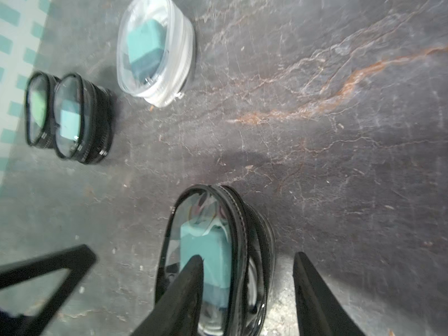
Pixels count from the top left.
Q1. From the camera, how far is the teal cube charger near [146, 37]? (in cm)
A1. 18.6 centimeters

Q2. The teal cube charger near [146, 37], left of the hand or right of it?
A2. Left

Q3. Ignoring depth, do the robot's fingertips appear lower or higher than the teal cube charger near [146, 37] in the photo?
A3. Lower

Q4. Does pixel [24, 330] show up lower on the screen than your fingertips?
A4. Yes

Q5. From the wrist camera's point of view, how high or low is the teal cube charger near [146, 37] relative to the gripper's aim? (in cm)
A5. 10.8 centimeters up

